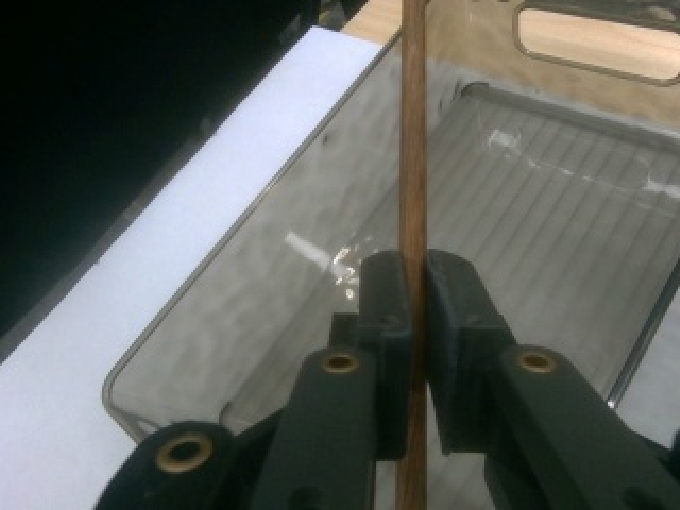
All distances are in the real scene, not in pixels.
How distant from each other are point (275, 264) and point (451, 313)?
163mm

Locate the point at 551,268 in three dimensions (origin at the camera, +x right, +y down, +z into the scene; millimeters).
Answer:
(103, 7, 217)

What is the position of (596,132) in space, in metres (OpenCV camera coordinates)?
(0.139, -0.066, 0.241)

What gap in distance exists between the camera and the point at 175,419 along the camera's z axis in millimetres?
211

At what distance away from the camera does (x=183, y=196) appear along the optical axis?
33.7cm

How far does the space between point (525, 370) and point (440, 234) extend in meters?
0.186

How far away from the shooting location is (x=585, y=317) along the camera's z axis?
201 millimetres

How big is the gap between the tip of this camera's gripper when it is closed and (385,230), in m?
0.152

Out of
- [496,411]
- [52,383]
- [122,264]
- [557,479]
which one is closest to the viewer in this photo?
[557,479]

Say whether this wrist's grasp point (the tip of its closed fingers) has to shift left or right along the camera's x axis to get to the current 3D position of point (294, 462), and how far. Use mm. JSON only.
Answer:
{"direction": "left", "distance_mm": 22}

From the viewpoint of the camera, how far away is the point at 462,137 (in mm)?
271

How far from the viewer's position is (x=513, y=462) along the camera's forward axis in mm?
63

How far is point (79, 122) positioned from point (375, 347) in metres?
0.673

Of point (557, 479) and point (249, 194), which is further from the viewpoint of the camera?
point (249, 194)

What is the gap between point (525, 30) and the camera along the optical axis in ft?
0.775

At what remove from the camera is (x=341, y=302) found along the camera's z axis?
0.816ft

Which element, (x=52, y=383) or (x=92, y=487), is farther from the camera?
(x=52, y=383)

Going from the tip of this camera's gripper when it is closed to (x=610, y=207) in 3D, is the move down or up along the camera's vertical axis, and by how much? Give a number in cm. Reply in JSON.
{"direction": "up", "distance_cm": 3.2}

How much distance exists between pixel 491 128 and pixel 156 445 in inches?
10.05

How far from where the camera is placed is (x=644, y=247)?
8.09 inches

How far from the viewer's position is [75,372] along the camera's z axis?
0.964ft

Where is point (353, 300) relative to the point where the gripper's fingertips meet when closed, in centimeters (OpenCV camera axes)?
(-0.9, 1.6, 13.5)

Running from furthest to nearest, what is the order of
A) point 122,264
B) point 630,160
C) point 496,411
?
point 122,264, point 630,160, point 496,411

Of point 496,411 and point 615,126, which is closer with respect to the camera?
point 496,411

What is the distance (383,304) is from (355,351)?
1.2cm

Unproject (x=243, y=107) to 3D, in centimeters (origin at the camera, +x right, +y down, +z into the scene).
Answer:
(-7.3, -11.4, 36.0)

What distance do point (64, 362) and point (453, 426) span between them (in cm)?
29.9
